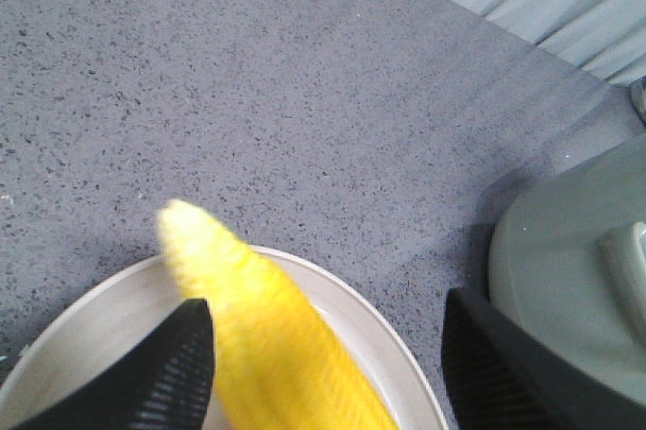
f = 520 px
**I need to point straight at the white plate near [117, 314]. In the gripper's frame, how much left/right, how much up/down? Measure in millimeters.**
left by 75 / down by 38

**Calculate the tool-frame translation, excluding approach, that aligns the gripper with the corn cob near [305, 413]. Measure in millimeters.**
left by 6 / down by 57

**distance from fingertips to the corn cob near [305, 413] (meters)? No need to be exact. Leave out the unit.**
0.07

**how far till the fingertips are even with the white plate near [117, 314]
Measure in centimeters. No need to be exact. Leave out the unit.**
6

